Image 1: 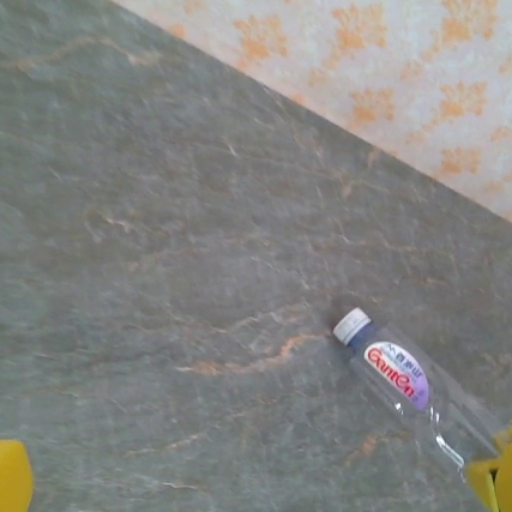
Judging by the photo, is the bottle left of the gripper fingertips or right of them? right
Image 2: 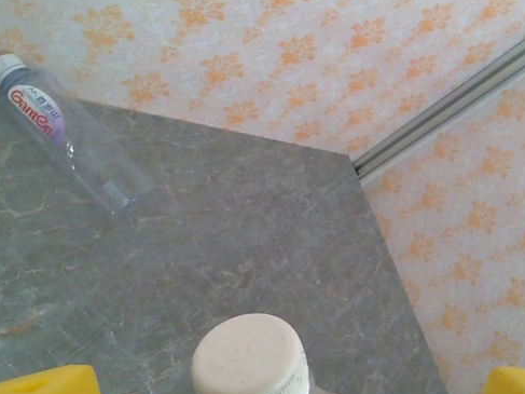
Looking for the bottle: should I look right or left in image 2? left
